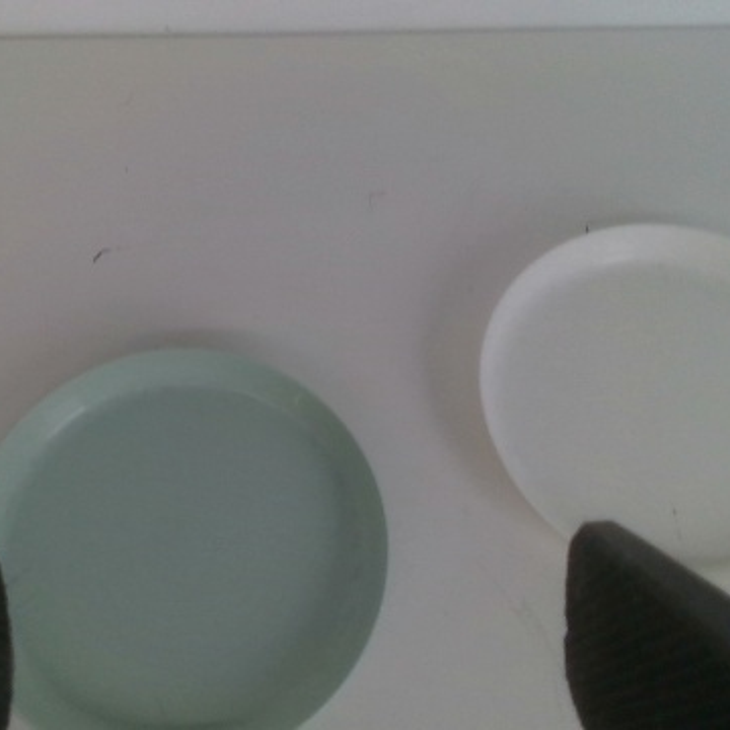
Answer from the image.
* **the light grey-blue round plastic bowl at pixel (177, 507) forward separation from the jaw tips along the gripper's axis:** 270 millimetres
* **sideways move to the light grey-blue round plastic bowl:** left by 45 millimetres
